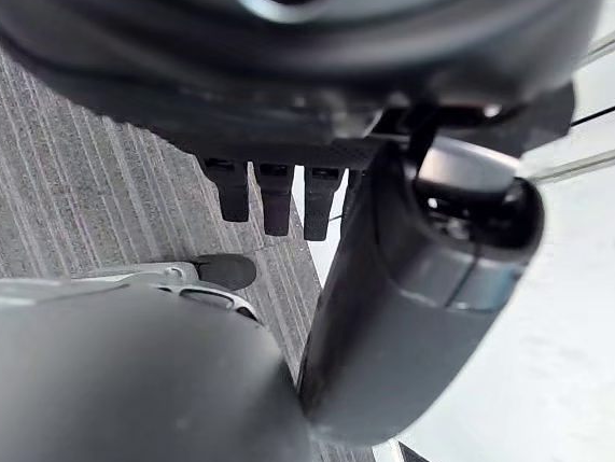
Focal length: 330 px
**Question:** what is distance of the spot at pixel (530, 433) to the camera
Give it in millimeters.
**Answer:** 334 millimeters

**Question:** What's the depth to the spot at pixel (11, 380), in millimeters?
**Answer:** 72 millimeters

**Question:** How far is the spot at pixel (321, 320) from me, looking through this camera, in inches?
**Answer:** 3.0 inches

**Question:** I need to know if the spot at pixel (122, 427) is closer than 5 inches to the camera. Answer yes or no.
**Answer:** Yes

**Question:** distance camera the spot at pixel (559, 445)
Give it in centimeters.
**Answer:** 30.6 centimeters

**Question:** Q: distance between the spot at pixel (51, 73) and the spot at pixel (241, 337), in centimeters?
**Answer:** 7.9 centimeters

